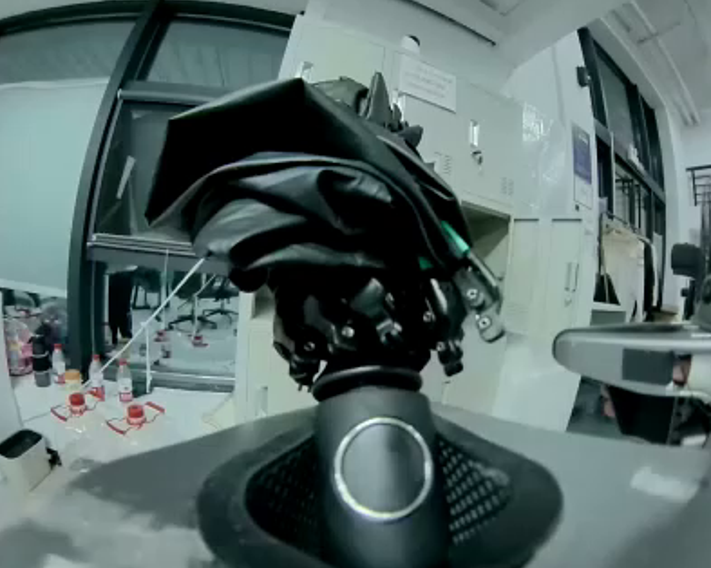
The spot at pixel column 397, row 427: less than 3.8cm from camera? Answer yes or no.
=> No
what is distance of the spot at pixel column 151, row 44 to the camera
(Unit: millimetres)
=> About 982mm.
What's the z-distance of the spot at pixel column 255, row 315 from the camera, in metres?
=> Estimated at 0.638m.
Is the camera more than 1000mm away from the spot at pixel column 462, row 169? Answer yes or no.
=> No
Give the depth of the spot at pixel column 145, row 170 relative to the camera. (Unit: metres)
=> 1.114m or so.
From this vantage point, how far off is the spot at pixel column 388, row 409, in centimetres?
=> About 8.4cm.
